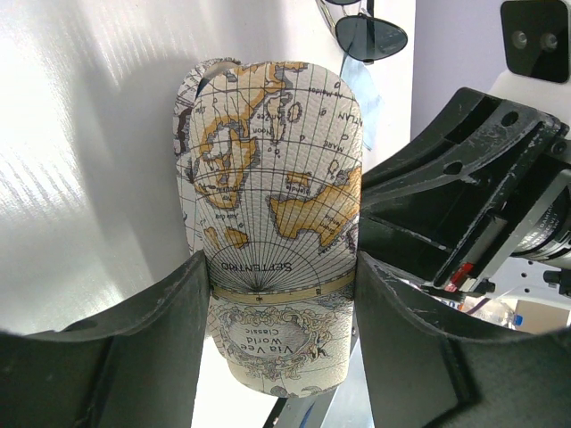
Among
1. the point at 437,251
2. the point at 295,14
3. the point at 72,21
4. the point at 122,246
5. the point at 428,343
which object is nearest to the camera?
the point at 428,343

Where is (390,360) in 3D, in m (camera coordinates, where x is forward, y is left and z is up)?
(0.099, -0.030, -0.042)

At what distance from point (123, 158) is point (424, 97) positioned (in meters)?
0.662

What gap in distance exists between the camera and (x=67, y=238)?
11.9 centimetres

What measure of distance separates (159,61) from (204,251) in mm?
79

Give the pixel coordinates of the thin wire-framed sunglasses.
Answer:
(370,36)

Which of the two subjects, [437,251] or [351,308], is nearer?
[351,308]

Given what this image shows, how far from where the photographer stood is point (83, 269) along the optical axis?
126 mm

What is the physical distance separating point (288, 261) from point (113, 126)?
8.1cm

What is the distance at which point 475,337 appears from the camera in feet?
0.203

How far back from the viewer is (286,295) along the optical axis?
137mm

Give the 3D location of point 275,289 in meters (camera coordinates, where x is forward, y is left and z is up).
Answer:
(0.136, 0.004, -0.030)

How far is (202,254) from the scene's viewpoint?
13.7cm

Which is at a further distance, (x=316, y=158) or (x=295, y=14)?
(x=295, y=14)

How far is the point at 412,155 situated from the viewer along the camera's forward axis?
183 millimetres

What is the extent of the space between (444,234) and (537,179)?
47mm

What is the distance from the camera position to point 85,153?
12.0 centimetres

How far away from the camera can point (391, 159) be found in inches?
7.38
